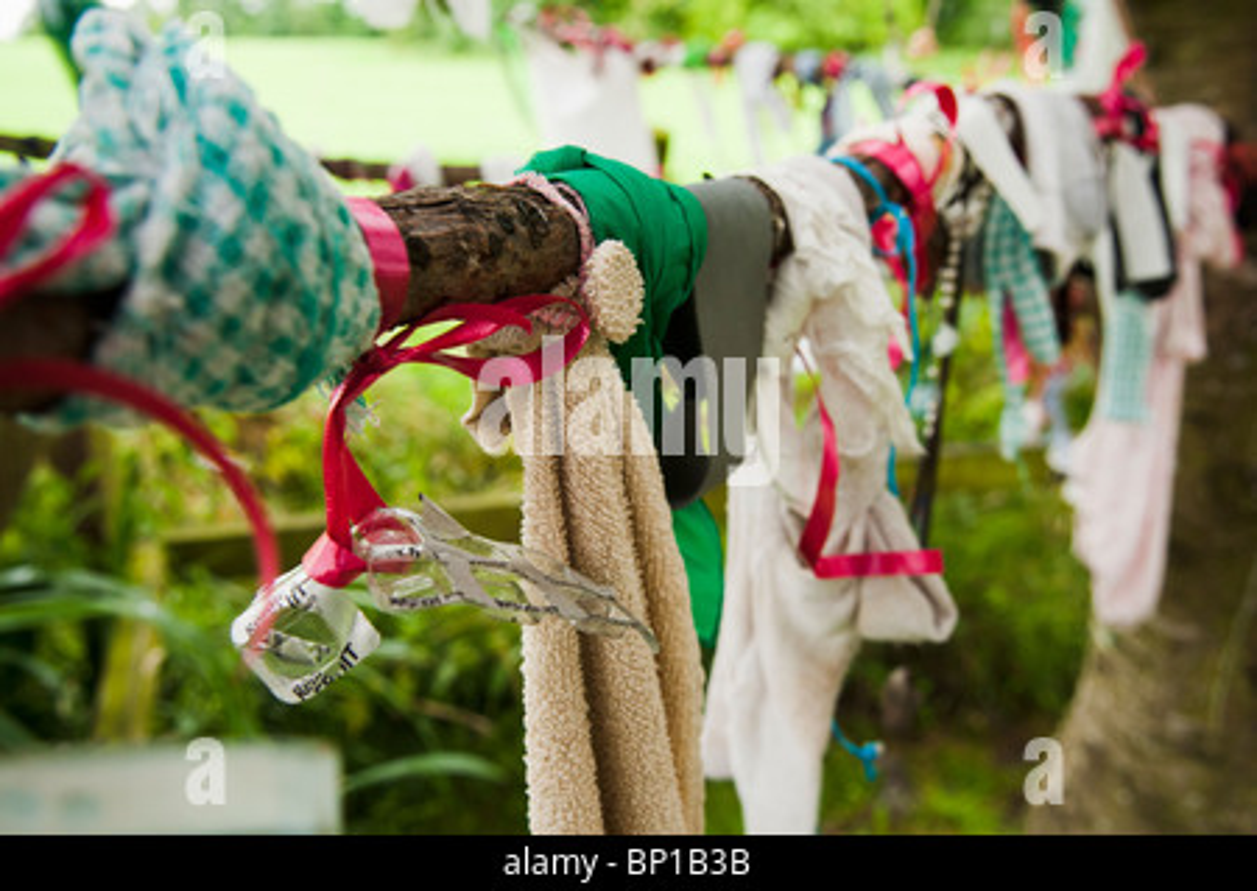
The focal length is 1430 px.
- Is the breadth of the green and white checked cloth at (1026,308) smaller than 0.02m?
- No.
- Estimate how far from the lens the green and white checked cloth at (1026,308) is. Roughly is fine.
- About 1.08m.
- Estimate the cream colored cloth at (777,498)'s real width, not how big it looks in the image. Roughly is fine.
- About 0.11m.
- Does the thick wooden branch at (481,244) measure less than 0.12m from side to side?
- Yes.
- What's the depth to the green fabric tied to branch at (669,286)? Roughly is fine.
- About 0.70m.
